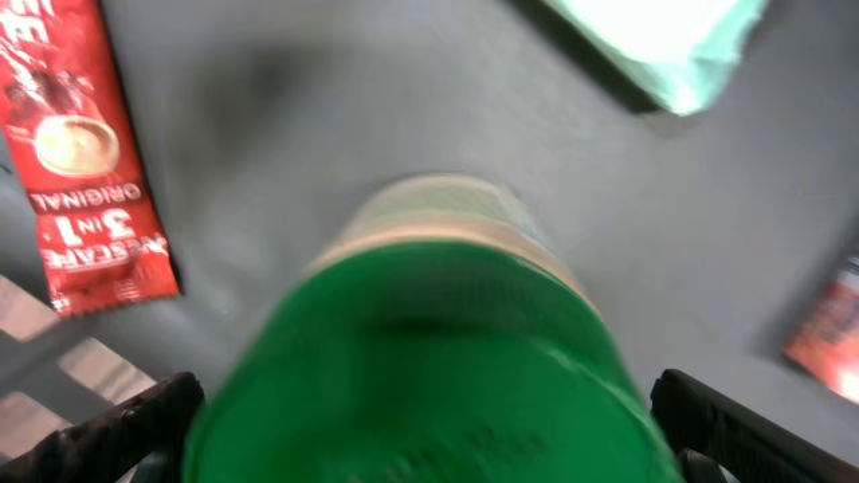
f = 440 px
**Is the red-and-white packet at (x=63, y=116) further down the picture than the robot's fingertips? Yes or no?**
no

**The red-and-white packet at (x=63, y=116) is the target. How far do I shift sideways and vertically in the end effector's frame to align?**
left: 9.6 cm, up: 5.2 cm

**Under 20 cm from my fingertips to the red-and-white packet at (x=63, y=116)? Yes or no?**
yes

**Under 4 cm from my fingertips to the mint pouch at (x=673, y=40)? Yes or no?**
no

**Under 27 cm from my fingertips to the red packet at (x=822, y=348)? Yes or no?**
yes

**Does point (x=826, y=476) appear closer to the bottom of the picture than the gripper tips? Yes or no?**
yes

